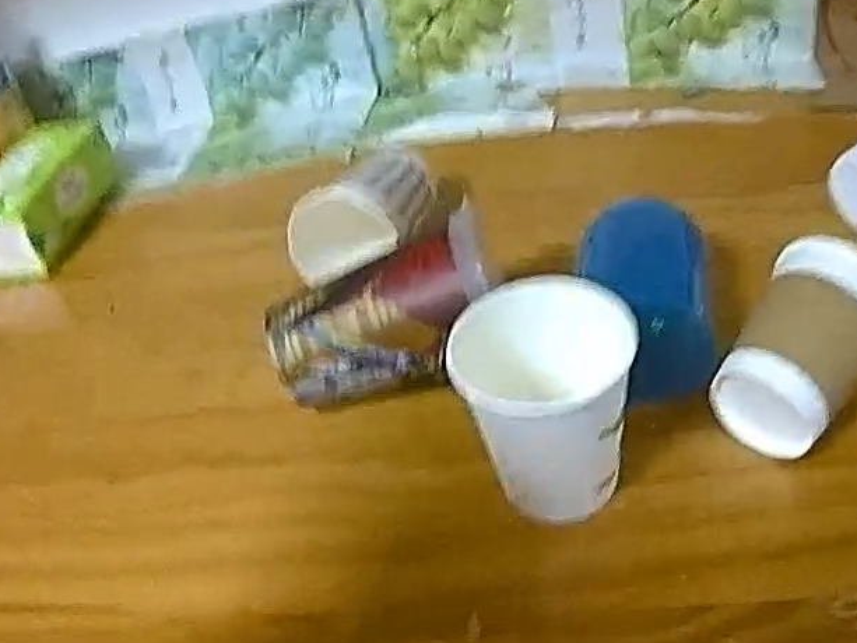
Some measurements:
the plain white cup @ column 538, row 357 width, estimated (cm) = 7
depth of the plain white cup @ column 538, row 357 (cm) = 34
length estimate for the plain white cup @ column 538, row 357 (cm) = 10
